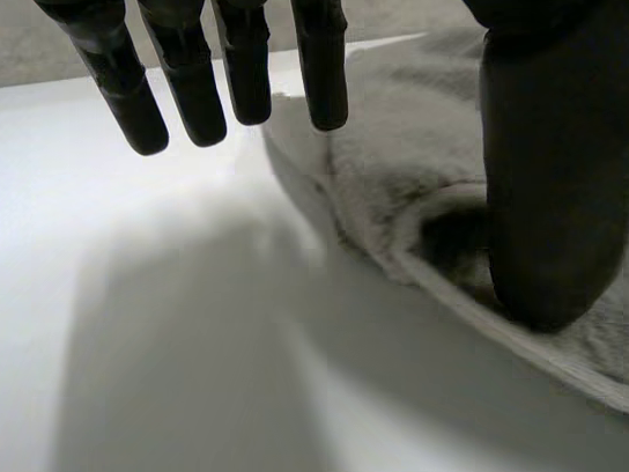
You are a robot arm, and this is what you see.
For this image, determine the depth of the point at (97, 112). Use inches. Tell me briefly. It's about 17.5 in away.
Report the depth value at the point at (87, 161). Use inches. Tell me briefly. 14.4 in or so.
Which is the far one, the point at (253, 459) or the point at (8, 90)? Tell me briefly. The point at (8, 90) is farther.
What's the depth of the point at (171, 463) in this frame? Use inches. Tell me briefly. It's roughly 7.4 in from the lens.
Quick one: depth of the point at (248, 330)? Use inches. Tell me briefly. The depth is 9.3 in.
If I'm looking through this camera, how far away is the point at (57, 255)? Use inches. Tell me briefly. 11.0 in.
